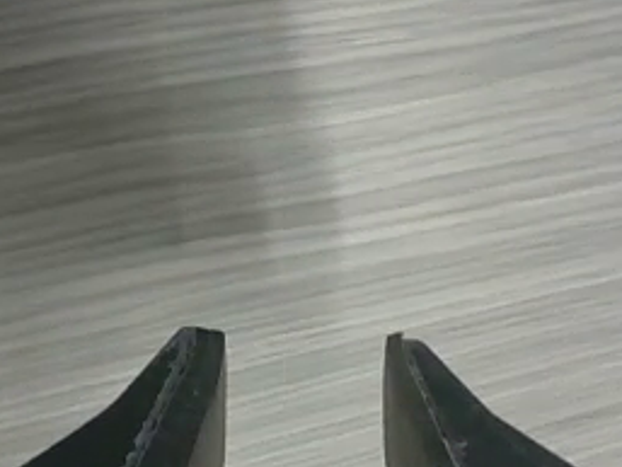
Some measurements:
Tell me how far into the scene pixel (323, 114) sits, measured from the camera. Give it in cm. 16.7 cm
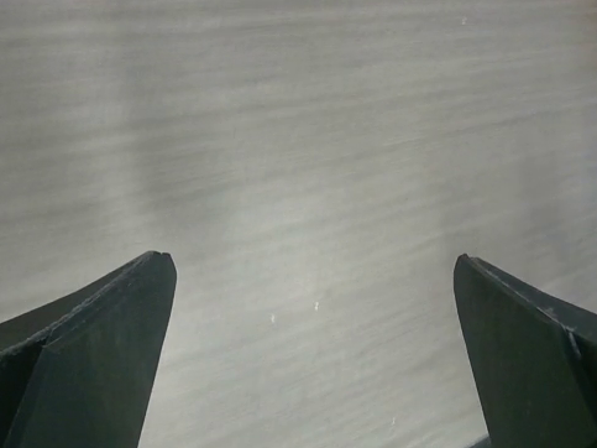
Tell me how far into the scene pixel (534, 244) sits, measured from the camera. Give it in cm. 45.1 cm
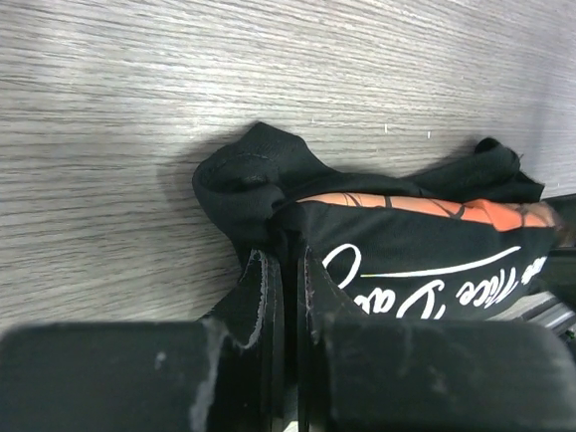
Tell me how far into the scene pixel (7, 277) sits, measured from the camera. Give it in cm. 11.2 cm
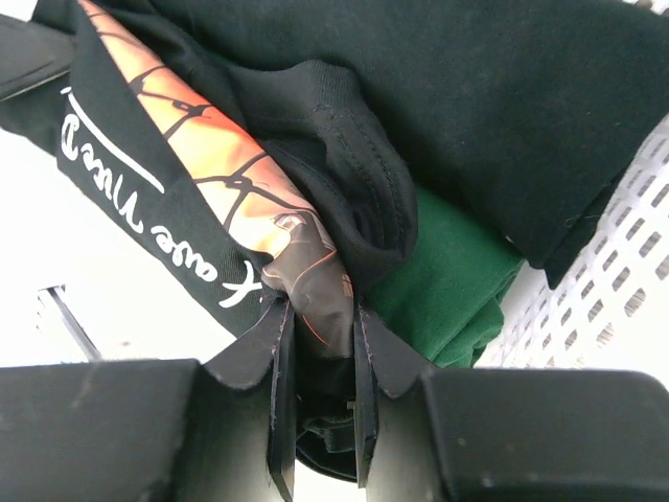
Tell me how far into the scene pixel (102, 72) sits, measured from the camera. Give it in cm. 16.7 cm
